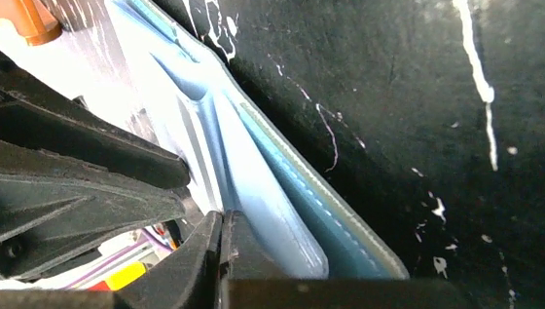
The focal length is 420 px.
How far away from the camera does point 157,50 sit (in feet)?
0.481

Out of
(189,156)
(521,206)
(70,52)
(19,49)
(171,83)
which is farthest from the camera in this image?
(19,49)

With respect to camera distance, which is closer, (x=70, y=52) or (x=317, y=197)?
(x=317, y=197)

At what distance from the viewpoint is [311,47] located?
0.275 feet

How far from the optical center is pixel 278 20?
3.50 inches

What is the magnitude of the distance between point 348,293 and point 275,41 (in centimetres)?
7.0

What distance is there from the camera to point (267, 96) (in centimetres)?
10.9

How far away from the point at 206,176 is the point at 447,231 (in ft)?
0.343

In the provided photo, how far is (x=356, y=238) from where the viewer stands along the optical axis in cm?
8.6

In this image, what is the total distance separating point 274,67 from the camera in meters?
0.099

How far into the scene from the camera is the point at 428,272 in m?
0.084

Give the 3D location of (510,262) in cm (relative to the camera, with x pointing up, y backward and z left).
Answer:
(-1.6, -6.6, -3.6)

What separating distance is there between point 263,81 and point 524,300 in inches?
2.79

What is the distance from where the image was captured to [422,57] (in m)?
0.063

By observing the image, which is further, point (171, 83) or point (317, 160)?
point (171, 83)

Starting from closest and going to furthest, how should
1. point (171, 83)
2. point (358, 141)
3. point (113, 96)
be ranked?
1. point (358, 141)
2. point (171, 83)
3. point (113, 96)

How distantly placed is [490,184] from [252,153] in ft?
0.197

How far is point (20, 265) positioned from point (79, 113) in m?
0.067

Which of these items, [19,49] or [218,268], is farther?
[19,49]

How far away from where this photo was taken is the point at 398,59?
0.219ft

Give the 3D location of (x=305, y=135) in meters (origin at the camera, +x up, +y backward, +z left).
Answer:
(0.005, -0.102, -0.008)

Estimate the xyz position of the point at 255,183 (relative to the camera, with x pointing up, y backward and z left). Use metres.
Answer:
(-0.008, -0.116, 0.005)

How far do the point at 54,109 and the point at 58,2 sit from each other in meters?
0.249
